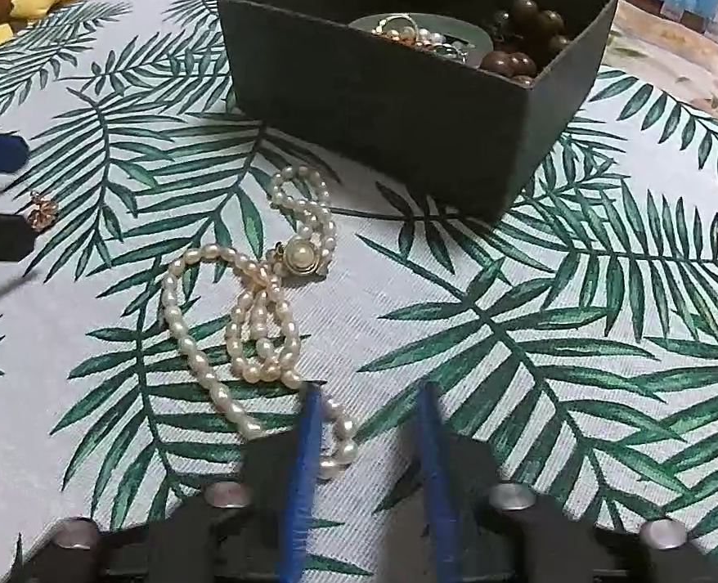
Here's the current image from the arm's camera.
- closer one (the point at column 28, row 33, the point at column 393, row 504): the point at column 393, row 504
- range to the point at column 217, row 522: 7.2 centimetres
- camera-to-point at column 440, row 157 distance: 16.0 centimetres
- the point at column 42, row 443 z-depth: 12.4 centimetres
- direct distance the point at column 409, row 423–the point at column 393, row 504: 2.3 centimetres
